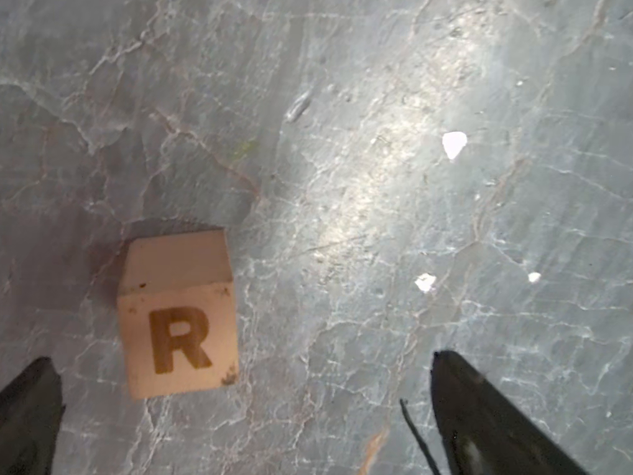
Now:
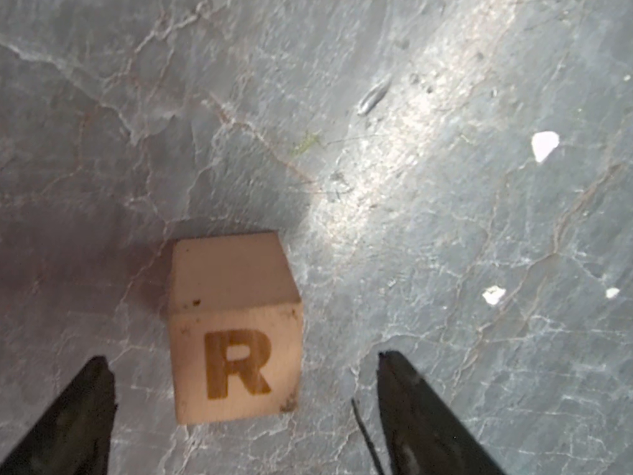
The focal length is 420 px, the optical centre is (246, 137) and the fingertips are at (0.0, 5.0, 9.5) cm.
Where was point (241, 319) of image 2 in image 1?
[180, 298]
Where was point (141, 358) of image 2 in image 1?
[105, 352]
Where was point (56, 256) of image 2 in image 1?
[25, 257]
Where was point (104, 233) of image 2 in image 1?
[68, 234]
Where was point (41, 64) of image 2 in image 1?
[9, 87]
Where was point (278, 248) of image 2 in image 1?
[221, 240]
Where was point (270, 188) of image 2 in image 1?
[214, 190]
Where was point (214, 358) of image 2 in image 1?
[159, 334]
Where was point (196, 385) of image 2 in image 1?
[144, 360]
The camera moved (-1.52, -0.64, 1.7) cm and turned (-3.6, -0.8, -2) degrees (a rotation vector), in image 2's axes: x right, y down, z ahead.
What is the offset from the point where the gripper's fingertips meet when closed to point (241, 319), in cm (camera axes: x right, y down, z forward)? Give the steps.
In image 1: (180, 298)
Lens distortion: small
Corrected for the turn = (180, 298) rotated by (3.6, 0.8, 2) degrees = (182, 266)
Parallax in x = 182 − 241 = -59 px
Pixels from centre = 182 − 246 = -64 px
Depth = (focal length × move right − pixels from centre × move ahead) ÷ parallax = (420 × (-1.52) − (-64) × 1.7) ÷ (-59) = (-638.4 − (-108.8)) ÷ (-59) = -529.6 ÷ (-59) = 9.0 cm
Right of the camera ≈ -0.1 cm
Down from the camera ≈ 3.6 cm
From the fingertips = (right, down, depth) − fingertips = (-0.1, 3.6, 9.0) − (0.0, 5.0, 9.5) = (-0.1, -1.4, -0.5) cm
Between the fingers? maybe
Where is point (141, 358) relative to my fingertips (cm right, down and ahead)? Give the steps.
In image 1: (105, 352)
Lens distortion: small
Corrected for the turn = (105, 352) rotated by (3.6, 0.8, 2) degrees = (109, 314)
Parallax in y = 314 − 358 = -44 px
Pixels from centre = 314 − 137 = 177 px
Depth = (focal length × move down − pixels from centre × move ahead) ÷ parallax = (420 × (-0.64) − 177 × 1.7) ÷ (-44) = (-268.8 − 300.9) ÷ (-44) = -569.7 ÷ (-44) = 12.9 cm
Right of the camera ≈ -3.2 cm
Down from the camera ≈ 6.4 cm
From the fingertips = (right, down, depth) − fingertips = (-3.2, 6.4, 12.9) − (0.0, 5.0, 9.5) = (-3.2, 1.4, 3.4) cm
Between the fingers? no
